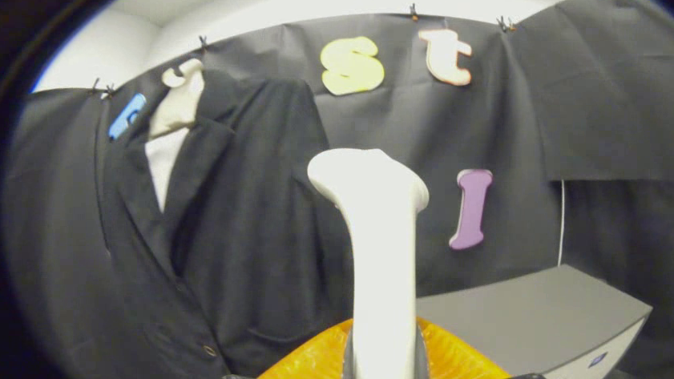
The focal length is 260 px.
Straight-line distance, the black jacket at <220, 246> to pixel <379, 48>: 81.2 cm.
Measured point to point, the white garment steamer at <377, 278> and the grey box-like cabinet at <533, 318> are 41.5 cm apart.
The real-world distance between pixel <488, 91> and pixel <563, 305> is approximately 78.2 cm.
Between the white garment steamer at <377, 278> and pixel <567, 254>, the object deeper in the scene is pixel <567, 254>.
The vector from pixel <293, 173> to pixel <276, 222> has a length of 6.6 cm.
Judging by eye, the grey box-like cabinet at <533, 318> is 29.6 cm from the camera.
